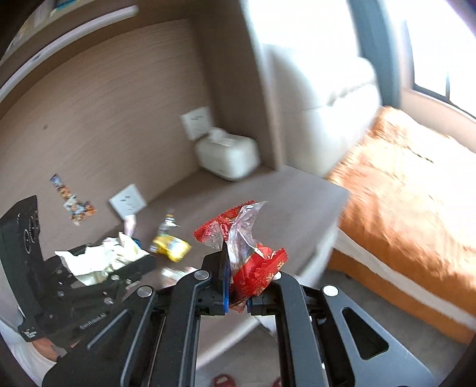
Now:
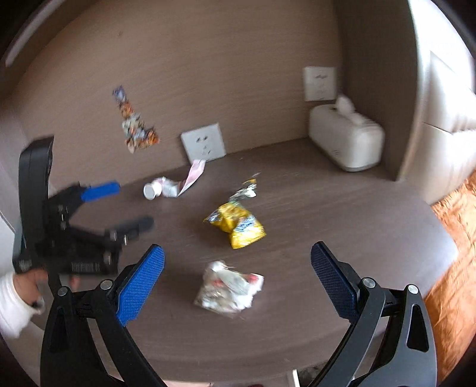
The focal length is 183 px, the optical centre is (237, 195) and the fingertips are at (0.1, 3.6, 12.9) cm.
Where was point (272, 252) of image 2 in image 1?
[200, 255]
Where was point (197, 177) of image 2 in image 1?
[133, 228]
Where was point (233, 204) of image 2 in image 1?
[162, 235]
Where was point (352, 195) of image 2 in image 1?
[246, 196]
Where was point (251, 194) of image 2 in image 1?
[172, 225]
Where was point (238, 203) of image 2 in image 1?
[164, 233]
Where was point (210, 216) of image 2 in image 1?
[150, 248]
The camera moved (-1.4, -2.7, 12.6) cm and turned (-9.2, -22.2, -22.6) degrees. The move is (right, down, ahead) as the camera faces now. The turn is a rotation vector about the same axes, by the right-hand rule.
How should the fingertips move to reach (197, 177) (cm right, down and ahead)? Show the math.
Match in image 1: (133, 228)
Lens distortion: too large to triangulate
Estimated depth ≈ 37.4 cm
Right of the camera = (x - centre x) · depth / focal length = (197 - 237) · 37.4 / 183 = -8.2 cm
Down from the camera = (y - centre y) · depth / focal length = (177 - 195) · 37.4 / 183 = -3.7 cm
Offset = (right, down, depth) - fingertips = (-8.2, -3.7, 37.4) - (0.1, 3.6, 12.9) = (-8.3, -7.3, 24.5) cm
Would the fingertips close on that exact spot? no
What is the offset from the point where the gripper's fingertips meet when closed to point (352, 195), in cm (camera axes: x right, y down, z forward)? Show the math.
Match in image 1: (246, 196)
Lens distortion: too large to triangulate
Estimated depth ≈ 27.0 cm
Right of the camera ≈ 19.9 cm
Down from the camera ≈ 0.0 cm
Offset = (right, down, depth) - fingertips = (19.9, 0.0, 27.0) - (0.1, 3.6, 12.9) = (19.8, -3.6, 14.1) cm
Would the fingertips close on that exact spot? no
